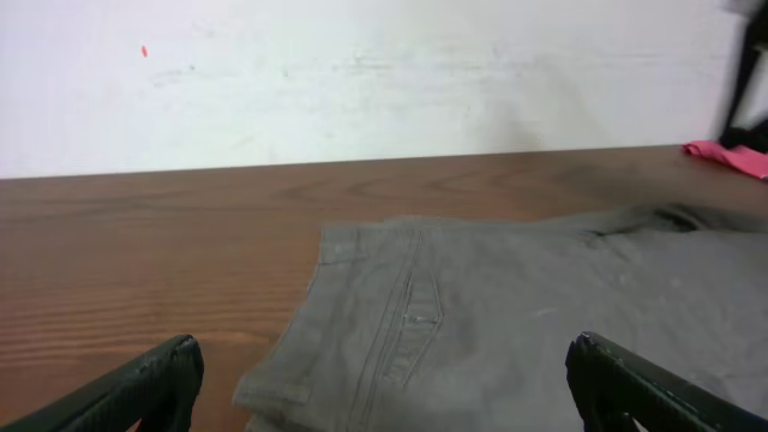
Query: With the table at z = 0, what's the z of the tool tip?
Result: The drop is 17.0 cm.
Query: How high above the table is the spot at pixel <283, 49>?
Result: Its height is 16.5 cm.
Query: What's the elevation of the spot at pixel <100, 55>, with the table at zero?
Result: It's 16.0 cm up.
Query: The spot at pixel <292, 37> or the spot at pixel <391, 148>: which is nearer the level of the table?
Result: It's the spot at pixel <391, 148>.
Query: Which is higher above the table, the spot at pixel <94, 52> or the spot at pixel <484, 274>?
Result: It's the spot at pixel <94, 52>.
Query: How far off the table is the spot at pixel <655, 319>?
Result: Its height is 0.0 cm.
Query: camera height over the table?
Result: The camera is at 24.8 cm.
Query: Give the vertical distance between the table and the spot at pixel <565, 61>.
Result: It's 14.6 cm up.
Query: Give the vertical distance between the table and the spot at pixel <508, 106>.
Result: Its height is 7.9 cm.
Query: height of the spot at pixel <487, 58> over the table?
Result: Its height is 15.1 cm.
